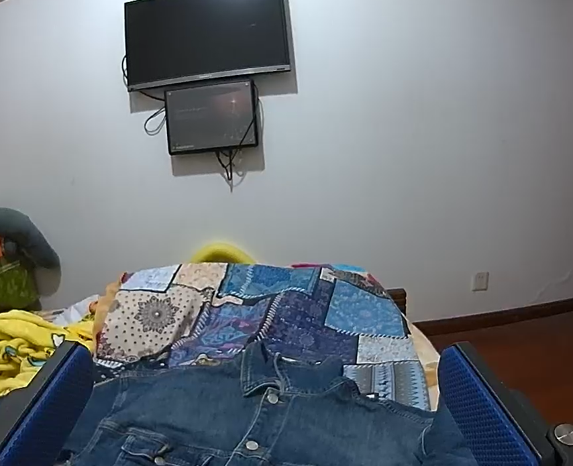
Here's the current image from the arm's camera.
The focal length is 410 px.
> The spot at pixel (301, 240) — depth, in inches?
74.4 inches
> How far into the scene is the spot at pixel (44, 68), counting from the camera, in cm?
170.8 centimeters
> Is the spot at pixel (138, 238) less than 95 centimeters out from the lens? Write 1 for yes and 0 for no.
0
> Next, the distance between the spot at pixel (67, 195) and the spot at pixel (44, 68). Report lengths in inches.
27.2 inches
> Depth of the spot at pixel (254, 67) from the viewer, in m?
1.659 meters
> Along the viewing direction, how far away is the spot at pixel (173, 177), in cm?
182.5 centimeters
